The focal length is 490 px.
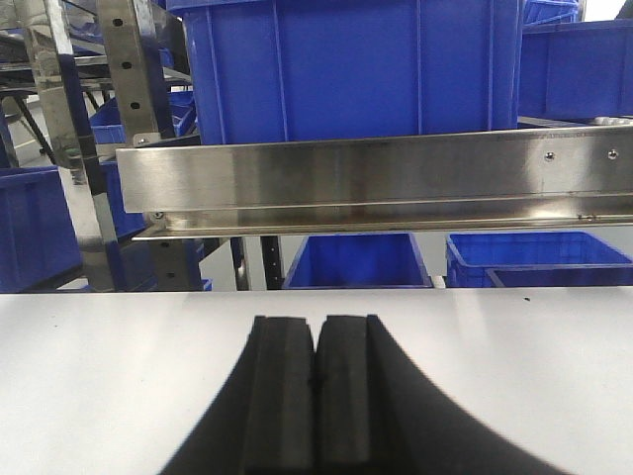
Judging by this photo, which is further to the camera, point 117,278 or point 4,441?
point 117,278

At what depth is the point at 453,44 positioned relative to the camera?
0.471 m

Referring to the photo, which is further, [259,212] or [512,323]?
[259,212]

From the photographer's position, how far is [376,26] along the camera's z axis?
0.473 metres

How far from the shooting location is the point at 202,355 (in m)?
0.466

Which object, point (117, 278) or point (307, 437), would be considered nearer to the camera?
point (307, 437)

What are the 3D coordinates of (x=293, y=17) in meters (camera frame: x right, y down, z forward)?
(-0.022, -0.199, 0.477)

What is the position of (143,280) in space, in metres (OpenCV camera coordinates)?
(-0.274, 0.092, 0.781)

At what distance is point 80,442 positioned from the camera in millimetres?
378

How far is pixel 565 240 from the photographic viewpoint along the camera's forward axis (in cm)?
151.6

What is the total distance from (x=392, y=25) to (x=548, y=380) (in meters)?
0.345

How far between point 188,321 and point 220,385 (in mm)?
109

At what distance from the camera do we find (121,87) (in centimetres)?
62.1

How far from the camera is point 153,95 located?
0.627 meters

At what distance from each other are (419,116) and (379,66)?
63 mm

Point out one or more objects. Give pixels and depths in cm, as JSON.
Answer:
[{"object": "white table", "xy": [119, 376], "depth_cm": 44.7}]

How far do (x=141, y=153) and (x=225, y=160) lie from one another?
8.9cm

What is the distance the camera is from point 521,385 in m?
0.398
